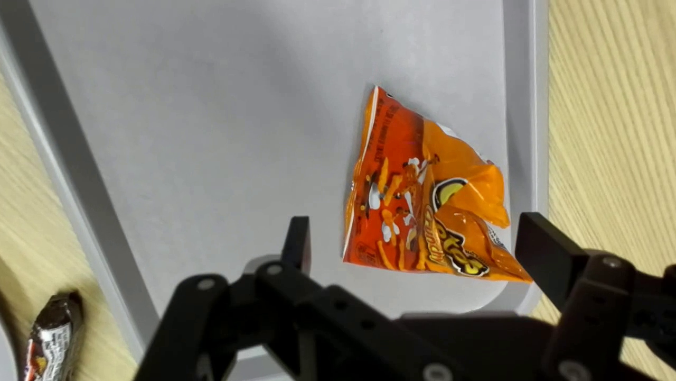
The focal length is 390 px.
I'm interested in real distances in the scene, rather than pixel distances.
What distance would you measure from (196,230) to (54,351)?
0.404 feet

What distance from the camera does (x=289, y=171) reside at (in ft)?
0.837

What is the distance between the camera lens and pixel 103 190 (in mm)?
247

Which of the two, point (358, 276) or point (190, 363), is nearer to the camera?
point (190, 363)

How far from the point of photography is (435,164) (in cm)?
20.7

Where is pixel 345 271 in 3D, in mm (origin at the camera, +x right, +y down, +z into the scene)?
(3, 63, 284)

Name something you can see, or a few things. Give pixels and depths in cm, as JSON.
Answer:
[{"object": "bag", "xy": [406, 201], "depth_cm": 22.1}, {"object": "tray", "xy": [226, 133], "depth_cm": 24.3}]

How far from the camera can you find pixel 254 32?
0.226 metres

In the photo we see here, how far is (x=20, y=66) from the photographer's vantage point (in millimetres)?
209

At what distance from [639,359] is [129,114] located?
460mm

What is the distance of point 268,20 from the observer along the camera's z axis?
0.736ft

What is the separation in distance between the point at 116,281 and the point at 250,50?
0.574 ft

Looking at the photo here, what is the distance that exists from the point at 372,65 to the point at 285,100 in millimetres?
58

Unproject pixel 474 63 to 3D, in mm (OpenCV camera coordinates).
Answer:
(84, -77, 243)

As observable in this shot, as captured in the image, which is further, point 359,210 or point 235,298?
point 359,210

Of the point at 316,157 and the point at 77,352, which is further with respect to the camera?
the point at 77,352

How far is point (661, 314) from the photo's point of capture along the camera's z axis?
105mm

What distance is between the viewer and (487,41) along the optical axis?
239 millimetres
